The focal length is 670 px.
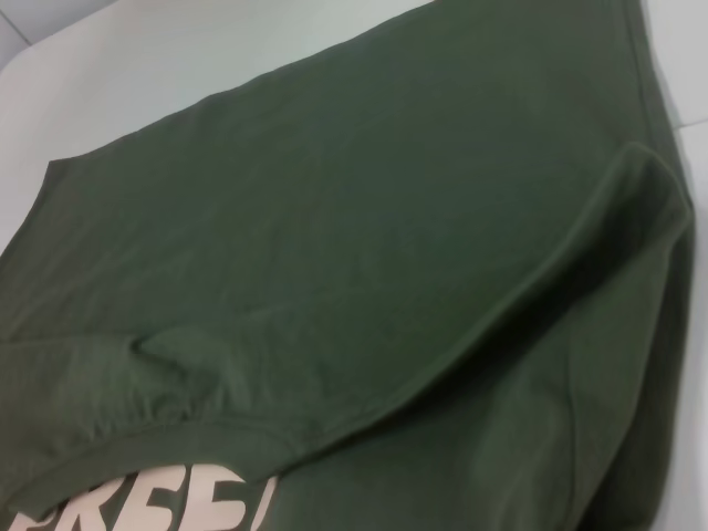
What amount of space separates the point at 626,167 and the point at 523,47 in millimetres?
145

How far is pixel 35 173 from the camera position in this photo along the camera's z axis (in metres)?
0.668

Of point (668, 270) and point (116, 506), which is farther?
point (116, 506)

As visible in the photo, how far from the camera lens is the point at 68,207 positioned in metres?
0.578

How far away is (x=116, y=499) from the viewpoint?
31.9 centimetres

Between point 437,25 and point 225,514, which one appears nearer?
point 225,514

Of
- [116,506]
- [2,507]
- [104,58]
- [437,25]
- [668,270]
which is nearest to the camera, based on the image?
[668,270]

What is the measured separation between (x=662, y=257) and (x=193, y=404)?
22.7 centimetres

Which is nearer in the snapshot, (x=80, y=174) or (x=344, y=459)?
(x=344, y=459)

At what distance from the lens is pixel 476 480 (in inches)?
9.41

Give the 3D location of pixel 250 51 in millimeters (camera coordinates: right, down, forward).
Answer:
(-99, -195, 605)

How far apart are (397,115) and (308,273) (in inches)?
5.00

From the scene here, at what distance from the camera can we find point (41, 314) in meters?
0.477

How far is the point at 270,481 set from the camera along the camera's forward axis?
28.1 centimetres

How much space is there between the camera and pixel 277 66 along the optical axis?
56.0 cm

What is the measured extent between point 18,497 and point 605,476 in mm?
298

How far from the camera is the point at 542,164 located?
33.2 centimetres

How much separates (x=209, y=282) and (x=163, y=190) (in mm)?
142

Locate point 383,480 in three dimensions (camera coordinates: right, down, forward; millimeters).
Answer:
(9, 81, 256)

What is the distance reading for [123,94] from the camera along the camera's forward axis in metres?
0.693

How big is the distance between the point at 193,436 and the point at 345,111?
242mm

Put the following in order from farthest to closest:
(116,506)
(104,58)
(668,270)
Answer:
(104,58) → (116,506) → (668,270)

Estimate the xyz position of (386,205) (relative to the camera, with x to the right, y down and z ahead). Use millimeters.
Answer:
(14, -35, 370)
